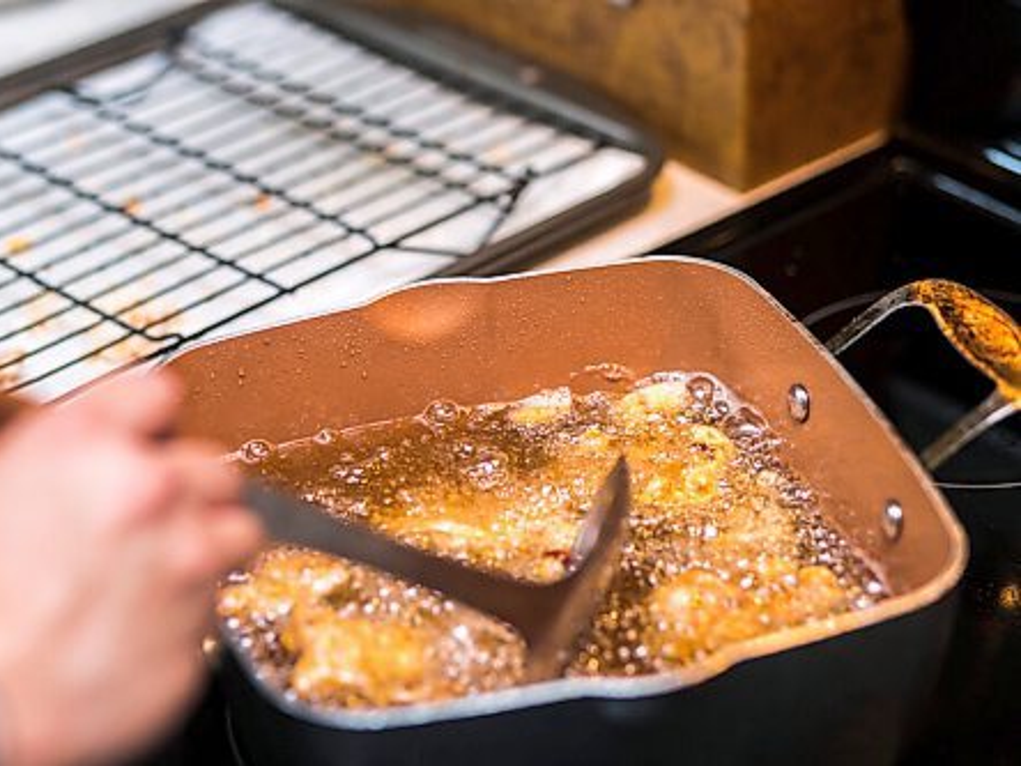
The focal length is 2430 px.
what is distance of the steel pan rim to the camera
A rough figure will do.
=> about 767 mm
